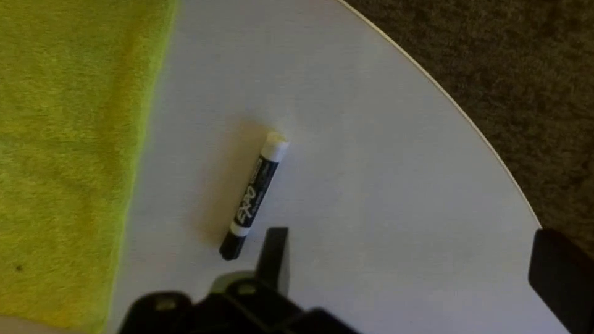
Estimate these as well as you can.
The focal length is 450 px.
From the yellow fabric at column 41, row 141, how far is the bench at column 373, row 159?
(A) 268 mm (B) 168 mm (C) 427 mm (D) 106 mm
(A) 268 mm
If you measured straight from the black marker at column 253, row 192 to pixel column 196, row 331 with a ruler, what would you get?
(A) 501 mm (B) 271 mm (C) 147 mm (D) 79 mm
(B) 271 mm
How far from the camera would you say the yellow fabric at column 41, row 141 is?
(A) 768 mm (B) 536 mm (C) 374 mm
(C) 374 mm
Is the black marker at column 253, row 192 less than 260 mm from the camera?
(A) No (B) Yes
(A) No
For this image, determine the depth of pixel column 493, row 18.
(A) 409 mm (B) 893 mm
(B) 893 mm
